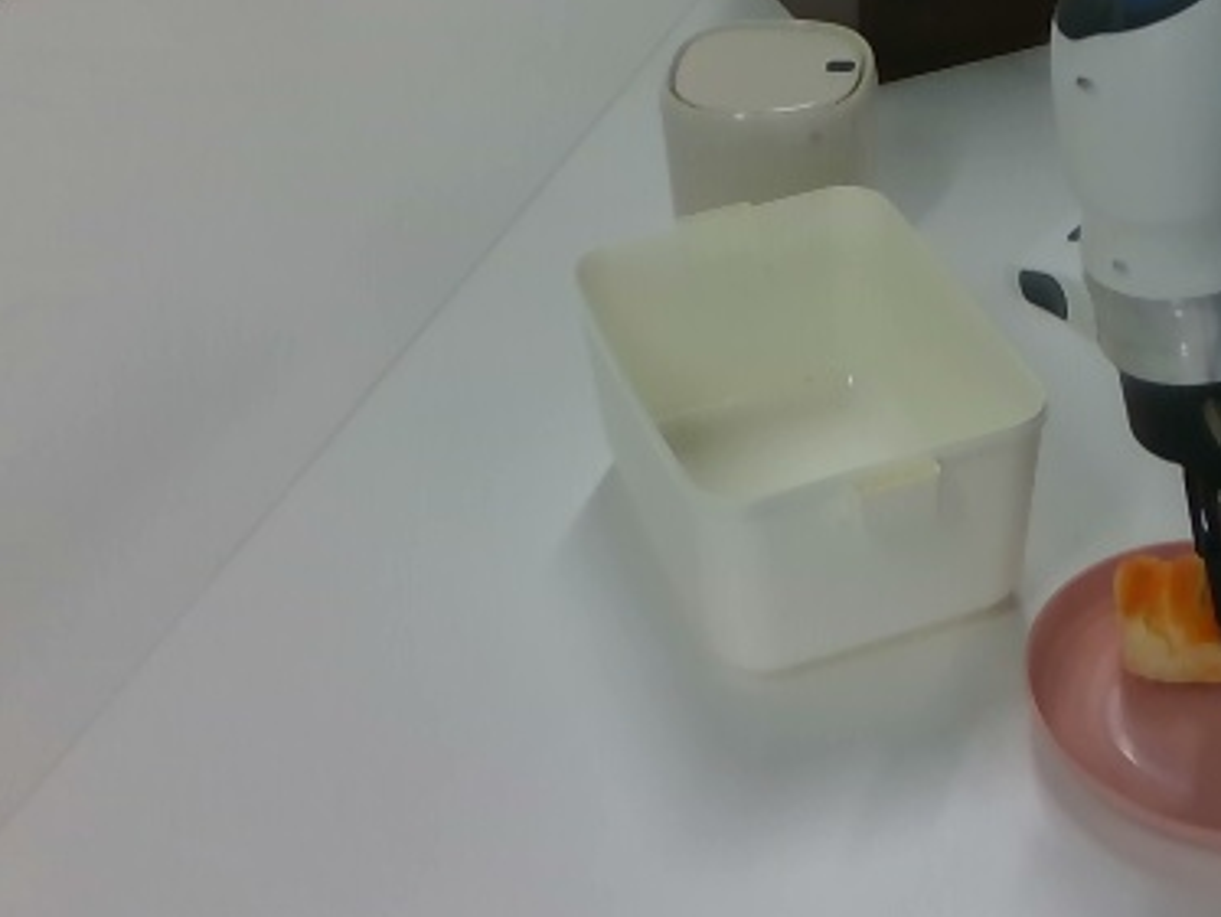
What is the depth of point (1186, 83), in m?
0.736
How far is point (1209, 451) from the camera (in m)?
0.857
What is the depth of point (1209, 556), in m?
0.860
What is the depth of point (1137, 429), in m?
0.877
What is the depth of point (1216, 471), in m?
0.863
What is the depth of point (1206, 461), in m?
0.861
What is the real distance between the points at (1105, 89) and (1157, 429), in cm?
18.2
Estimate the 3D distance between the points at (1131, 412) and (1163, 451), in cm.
2.2
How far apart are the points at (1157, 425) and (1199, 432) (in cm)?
1.9
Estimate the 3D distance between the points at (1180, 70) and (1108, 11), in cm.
3.5
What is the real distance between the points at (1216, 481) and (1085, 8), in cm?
23.3
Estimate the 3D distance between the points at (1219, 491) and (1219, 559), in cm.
3.1
